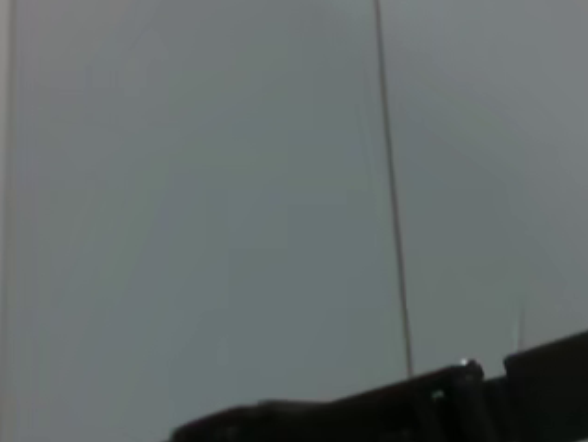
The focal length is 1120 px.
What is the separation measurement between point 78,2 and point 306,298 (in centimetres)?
37.8

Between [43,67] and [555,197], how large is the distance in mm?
509

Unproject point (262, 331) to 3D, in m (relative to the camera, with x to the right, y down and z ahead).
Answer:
(-0.020, 0.071, 0.715)

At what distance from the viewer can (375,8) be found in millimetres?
720

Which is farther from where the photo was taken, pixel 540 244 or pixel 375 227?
pixel 375 227

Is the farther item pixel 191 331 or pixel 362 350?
pixel 191 331

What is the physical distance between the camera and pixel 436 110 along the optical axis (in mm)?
665

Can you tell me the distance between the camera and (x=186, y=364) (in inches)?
29.63

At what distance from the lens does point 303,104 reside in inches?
29.15

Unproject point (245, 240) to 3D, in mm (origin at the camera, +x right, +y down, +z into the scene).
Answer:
(-32, 13, 745)

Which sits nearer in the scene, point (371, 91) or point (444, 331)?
point (444, 331)

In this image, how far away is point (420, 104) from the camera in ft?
2.21

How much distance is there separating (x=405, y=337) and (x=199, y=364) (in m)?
0.17

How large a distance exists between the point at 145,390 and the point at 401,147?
252 mm

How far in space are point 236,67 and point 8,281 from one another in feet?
0.90

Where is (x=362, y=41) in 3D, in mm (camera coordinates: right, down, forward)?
(43, -113, 719)

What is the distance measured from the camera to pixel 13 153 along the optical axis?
0.95m

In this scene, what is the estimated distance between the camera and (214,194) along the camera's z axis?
0.78m

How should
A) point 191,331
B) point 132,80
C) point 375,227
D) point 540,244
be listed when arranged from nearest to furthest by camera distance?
point 540,244 → point 375,227 → point 191,331 → point 132,80

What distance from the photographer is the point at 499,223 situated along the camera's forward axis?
61.7cm

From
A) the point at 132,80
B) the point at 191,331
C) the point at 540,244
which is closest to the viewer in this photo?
the point at 540,244

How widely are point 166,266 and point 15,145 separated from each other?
23.5 centimetres

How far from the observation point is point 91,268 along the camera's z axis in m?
0.84
